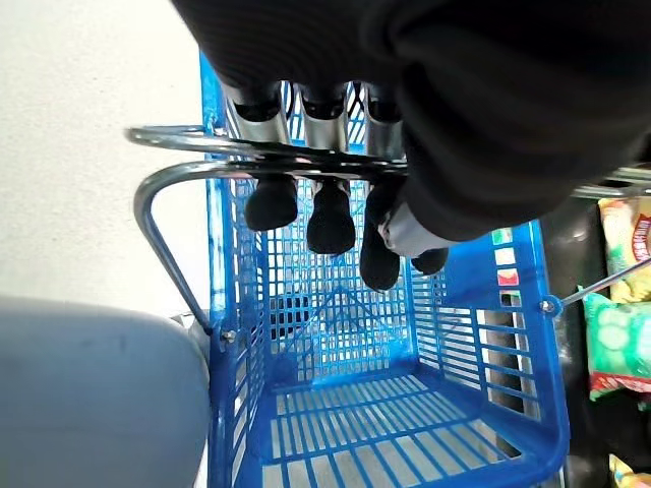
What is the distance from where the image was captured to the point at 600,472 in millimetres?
513

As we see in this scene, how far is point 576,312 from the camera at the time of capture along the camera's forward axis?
602 mm

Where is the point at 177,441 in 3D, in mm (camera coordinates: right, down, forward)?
(-63, 73, 130)

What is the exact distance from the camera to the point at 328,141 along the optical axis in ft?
0.407

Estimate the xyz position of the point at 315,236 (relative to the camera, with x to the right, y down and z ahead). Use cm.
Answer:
(-0.7, -1.1, 13.2)

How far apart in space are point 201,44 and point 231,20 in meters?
0.013

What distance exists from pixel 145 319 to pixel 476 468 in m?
0.283

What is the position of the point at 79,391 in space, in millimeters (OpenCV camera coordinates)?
(-87, 45, 110)

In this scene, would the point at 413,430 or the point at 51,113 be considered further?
the point at 51,113

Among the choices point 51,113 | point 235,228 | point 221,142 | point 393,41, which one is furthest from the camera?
point 51,113

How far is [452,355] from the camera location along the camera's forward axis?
422mm

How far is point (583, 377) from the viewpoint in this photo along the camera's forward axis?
56.1 cm

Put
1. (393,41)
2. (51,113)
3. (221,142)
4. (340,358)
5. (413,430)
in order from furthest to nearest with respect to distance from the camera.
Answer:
(51,113)
(340,358)
(413,430)
(221,142)
(393,41)

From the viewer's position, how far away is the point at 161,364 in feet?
0.431

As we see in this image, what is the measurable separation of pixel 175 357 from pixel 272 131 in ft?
0.336

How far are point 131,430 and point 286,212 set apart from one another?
0.099 meters

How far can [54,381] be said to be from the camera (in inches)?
4.16

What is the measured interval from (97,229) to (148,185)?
75.8cm

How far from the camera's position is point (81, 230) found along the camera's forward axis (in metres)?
0.698

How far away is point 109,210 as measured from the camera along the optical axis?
2.334ft

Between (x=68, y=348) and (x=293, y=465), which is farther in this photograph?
(x=293, y=465)

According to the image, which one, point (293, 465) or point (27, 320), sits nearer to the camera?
point (27, 320)

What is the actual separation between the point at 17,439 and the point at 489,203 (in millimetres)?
153
